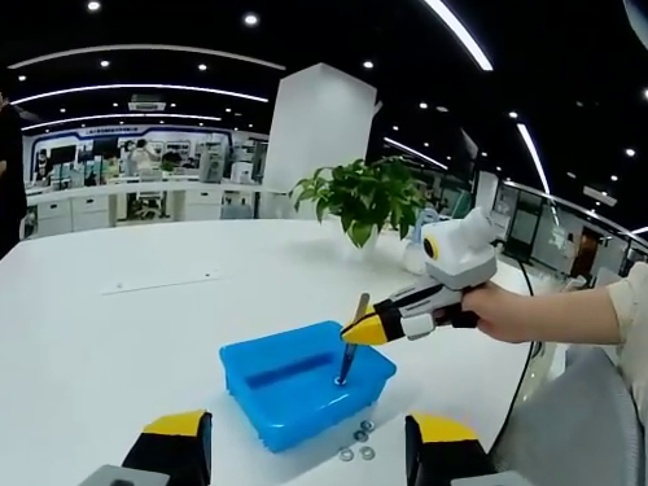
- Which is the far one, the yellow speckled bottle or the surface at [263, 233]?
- The camera can't see the yellow speckled bottle from here.
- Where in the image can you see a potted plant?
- [364, 195]
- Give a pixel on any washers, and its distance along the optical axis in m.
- [359, 436], 0.229 metres
